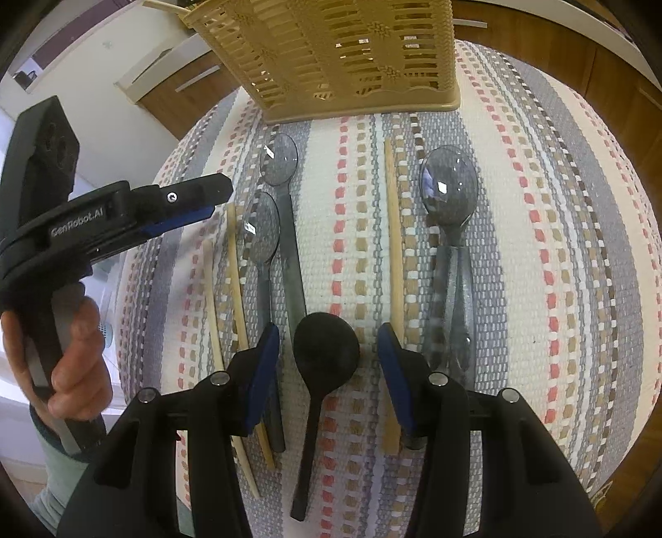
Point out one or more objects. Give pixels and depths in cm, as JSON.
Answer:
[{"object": "black spoon", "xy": [325, 351], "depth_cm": 12.1}, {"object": "single chopstick", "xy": [395, 257], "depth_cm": 13.9}]

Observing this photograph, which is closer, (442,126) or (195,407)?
(195,407)

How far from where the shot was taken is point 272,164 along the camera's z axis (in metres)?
0.198

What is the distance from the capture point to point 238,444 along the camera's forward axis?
131mm

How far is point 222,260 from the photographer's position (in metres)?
0.183

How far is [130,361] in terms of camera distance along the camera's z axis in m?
0.190

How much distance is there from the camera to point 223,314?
0.167 m

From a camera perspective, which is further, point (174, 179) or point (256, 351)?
point (174, 179)

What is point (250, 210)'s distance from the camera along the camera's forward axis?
0.189 metres

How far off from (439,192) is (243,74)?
185 mm

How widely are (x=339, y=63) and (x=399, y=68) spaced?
1.73 inches

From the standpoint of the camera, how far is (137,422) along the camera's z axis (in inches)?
1.99

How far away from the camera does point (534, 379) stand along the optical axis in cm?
9.2

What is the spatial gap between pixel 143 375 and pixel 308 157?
24.8cm

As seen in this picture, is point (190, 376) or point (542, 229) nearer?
point (542, 229)

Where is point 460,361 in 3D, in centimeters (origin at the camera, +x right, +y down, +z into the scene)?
(6.6, 4.6, 11.1)

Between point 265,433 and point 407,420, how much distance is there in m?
0.103

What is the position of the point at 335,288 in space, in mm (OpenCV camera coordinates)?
(3, 11, 146)
